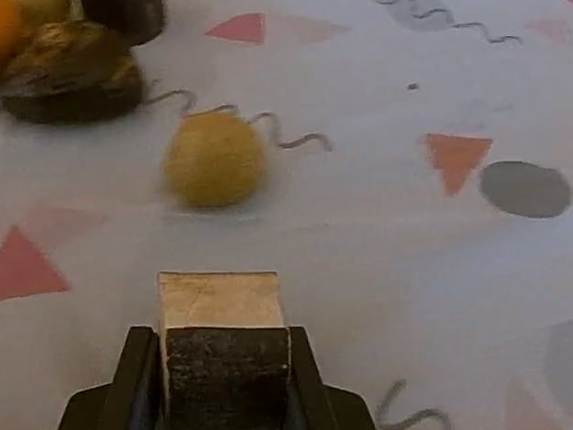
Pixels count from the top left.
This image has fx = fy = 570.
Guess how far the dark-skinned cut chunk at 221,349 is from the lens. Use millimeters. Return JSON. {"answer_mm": 101}
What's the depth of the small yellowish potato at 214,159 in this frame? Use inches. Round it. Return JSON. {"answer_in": 6}
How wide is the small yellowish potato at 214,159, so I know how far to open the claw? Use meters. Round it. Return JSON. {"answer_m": 0.03}
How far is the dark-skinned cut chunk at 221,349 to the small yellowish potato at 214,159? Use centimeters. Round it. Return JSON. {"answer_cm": 6}
